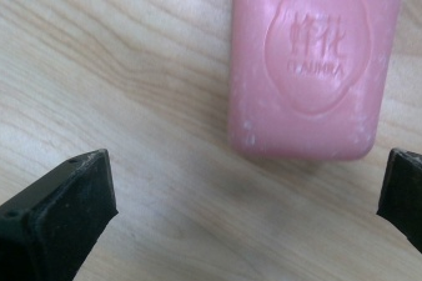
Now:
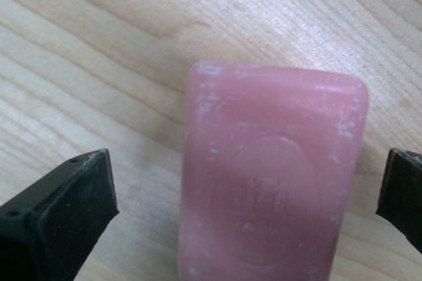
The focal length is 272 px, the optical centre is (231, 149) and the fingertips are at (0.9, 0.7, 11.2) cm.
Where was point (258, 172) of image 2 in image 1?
[310, 9]
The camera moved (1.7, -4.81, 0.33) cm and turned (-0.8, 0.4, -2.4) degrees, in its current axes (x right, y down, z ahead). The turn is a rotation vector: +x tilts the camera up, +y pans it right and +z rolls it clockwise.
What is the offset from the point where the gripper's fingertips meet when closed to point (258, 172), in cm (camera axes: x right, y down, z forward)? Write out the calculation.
Match in image 1: (310, 9)
Lens distortion: small
Without the rotation = (310, 9) rotated by (0.8, -0.4, 2.4) degrees = (314, 8)
Parallax in y = 8 - 172 = -164 px
Pixels from centre = 8 - 149 = -141 px
Depth = (focal length × move down - pixels from centre × move ahead) / parallax = (272 × (-4.81) - (-141) × 0.33) / (-164) = (-1308.32 - (-46.53)) / (-164) = -1261.79 / (-164) = 7.7 cm
Right of the camera = (x - centre x) × depth / focal length = (258 - 231) × 7.7 / 272 = 0.8 cm
Down from the camera = (y - centre y) × depth / focal length = (172 - 149) × 7.7 / 272 = 0.7 cm
Offset = (right, down, depth) - fingertips = (0.8, 0.7, 7.7) - (0.9, 0.7, 11.2) = (-0.1, 0.0, -3.5) cm
If I closed now, would that point be between the fingertips? maybe
